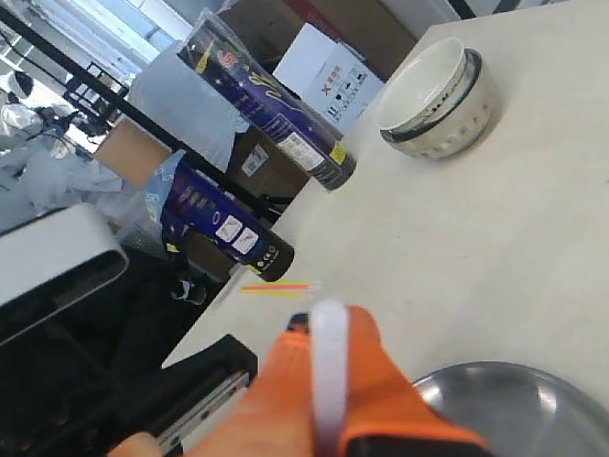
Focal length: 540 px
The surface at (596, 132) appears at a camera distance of 45.2 cm.
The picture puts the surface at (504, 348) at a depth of 39.5 cm.
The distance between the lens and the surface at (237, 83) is 68.9 cm.
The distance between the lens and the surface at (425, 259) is 52.6 cm.
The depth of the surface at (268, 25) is 178.1 cm.
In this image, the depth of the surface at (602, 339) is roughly 34.3 cm.
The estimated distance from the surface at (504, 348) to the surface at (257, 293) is 43.5 cm.
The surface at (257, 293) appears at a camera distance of 77.5 cm.
